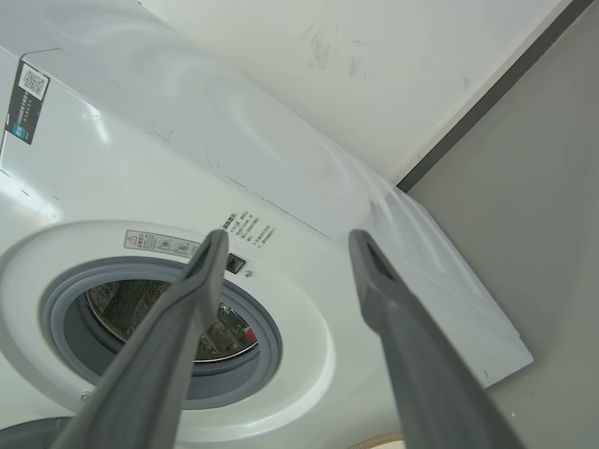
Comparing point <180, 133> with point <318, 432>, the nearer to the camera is point <180, 133>.
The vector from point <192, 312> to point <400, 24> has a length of 88.4 cm.
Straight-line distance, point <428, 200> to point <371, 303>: 88.5 cm.
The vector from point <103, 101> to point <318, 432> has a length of 61.1 cm.
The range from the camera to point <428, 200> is 89.8 cm.
